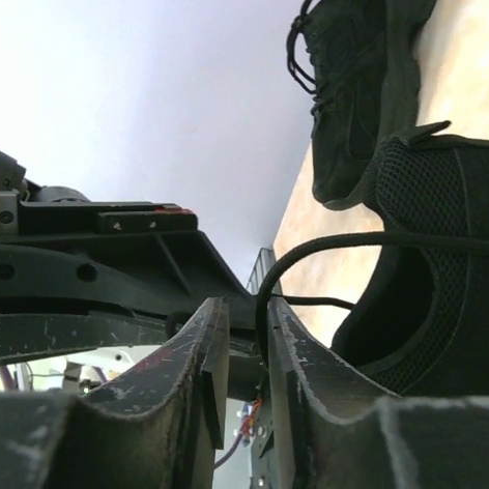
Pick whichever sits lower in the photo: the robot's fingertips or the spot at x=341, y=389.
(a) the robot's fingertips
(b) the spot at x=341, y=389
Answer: (b)
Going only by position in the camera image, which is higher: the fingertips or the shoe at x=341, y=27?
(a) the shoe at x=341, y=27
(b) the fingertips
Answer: (a)
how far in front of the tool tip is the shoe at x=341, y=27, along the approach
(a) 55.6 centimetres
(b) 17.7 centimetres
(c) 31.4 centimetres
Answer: (c)
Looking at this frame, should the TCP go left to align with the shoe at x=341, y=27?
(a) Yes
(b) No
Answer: (b)
